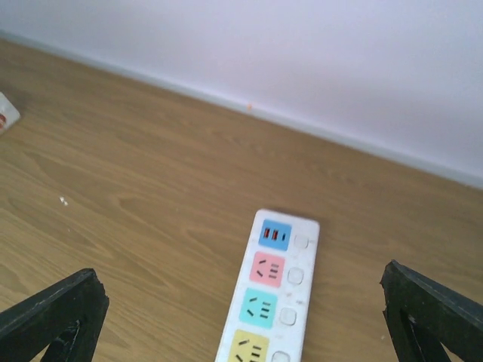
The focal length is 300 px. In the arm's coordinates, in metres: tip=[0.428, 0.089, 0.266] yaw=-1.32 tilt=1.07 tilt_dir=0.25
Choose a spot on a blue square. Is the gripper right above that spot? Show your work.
Blue square: pixel (275, 233)
Where the gripper would land: (245, 351)
Gap right in the picture ≈ 0.037 m
Gap up in the picture ≈ 0.122 m
Picture right, in the arm's axes = (cos(yaw), sin(yaw)) = (cos(-1.32), sin(-1.32)) = (0.248, -0.969)
Picture up, in the arm's axes = (-sin(yaw), cos(yaw)) = (0.969, 0.248)
Move = gap right * picture right + gap up * picture up = 0.037 * (0.248, -0.969) + 0.122 * (0.969, 0.248) = (0.127, -0.006) m
New position = tip + move = (0.428, 0.089) + (0.127, -0.006) = (0.555, 0.083) m
Distance to move = sqrt(0.127^2 + (-0.006)^2) = 0.127 m
Lined up (within 0.02 m)? 0.127 >= 0.02, so no
